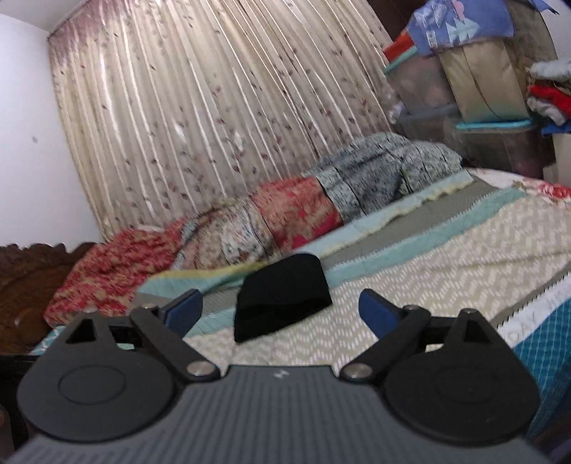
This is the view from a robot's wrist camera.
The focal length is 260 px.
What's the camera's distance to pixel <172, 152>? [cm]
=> Pixel <172, 152> sits about 142.2 cm away.
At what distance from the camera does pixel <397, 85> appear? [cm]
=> Around 119.3 cm.
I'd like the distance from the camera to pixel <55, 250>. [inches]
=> 40.8 in.
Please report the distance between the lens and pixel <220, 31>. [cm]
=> That's 123.3 cm.
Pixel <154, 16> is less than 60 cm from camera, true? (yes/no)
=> No.
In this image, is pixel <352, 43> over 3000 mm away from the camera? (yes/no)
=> No.
